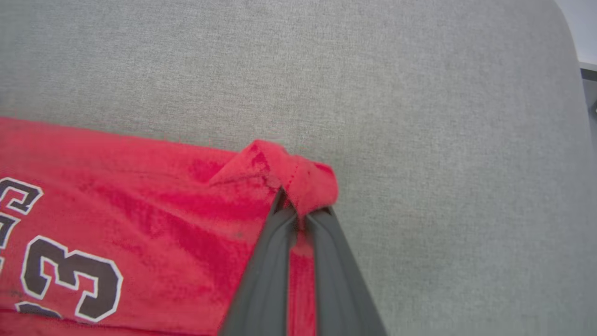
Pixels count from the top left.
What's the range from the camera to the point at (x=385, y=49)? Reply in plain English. The point at (x=385, y=49) has a depth from the camera of 19.9 centimeters.
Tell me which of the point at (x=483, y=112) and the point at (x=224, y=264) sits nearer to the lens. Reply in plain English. Between the point at (x=224, y=264) and the point at (x=483, y=112), the nearer to the camera turns out to be the point at (x=224, y=264).
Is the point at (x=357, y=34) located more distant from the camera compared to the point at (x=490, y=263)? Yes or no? Yes.
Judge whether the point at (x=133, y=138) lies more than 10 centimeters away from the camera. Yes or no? Yes.
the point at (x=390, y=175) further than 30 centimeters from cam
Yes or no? No.
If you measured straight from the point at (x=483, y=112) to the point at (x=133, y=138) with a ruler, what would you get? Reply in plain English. The segment joining the point at (x=483, y=112) and the point at (x=133, y=138) has a length of 28.6 centimeters.
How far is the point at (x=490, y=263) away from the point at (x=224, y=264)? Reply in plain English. From the point at (x=490, y=263) to the point at (x=224, y=264) it is 20.2 centimeters.
